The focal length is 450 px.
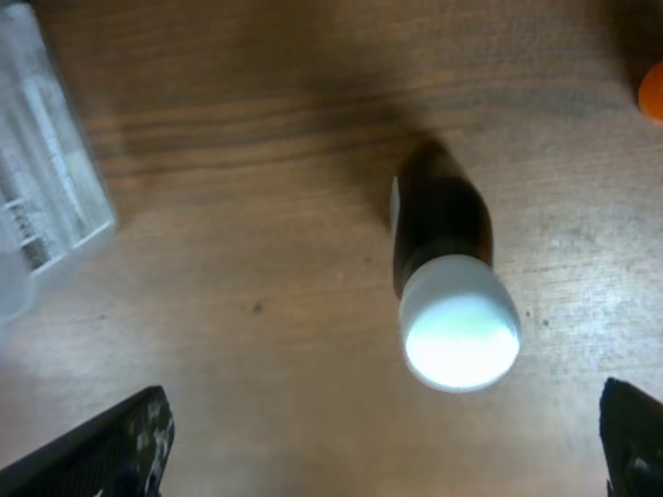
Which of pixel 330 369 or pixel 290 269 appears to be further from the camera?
pixel 330 369

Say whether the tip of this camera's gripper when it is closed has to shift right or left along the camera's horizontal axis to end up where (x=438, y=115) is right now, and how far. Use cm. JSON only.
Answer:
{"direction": "right", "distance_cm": 3.9}

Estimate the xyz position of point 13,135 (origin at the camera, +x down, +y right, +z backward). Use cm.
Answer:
(-4.0, -11.2, -16.7)

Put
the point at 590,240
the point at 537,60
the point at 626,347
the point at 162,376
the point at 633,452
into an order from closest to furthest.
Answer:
the point at 633,452, the point at 537,60, the point at 590,240, the point at 626,347, the point at 162,376

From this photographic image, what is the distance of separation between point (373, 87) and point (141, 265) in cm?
14.8

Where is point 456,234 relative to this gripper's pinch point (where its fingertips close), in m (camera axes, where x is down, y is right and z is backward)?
(-0.039, 0.029, -0.034)

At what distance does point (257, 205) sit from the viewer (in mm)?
218

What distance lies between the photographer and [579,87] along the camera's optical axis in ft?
0.590

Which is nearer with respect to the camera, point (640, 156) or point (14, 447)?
point (640, 156)

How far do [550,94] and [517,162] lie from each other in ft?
0.102

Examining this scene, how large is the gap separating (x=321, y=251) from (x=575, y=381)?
0.161 metres

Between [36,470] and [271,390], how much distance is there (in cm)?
20.6

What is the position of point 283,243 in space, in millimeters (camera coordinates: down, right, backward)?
(-2, -23, -225)

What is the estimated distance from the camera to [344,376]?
0.255 metres

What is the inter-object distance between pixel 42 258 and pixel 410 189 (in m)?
0.136

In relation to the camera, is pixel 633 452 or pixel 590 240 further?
pixel 590 240

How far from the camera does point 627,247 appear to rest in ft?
0.675

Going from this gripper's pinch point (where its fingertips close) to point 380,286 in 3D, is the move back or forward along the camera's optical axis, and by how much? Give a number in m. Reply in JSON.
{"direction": "forward", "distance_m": 0.135}

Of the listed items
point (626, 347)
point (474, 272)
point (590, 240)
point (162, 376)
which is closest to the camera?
point (474, 272)

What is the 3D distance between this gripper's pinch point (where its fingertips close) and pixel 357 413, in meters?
0.183

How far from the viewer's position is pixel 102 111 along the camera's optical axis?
8.20 inches

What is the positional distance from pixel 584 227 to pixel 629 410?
0.480 feet

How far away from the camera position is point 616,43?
0.171 metres

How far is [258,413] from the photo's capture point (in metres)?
0.274

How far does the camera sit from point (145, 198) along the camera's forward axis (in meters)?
0.223

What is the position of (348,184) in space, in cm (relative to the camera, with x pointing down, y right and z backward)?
(-3.0, 0.9, -20.9)

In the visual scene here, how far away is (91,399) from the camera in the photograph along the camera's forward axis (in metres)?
0.284
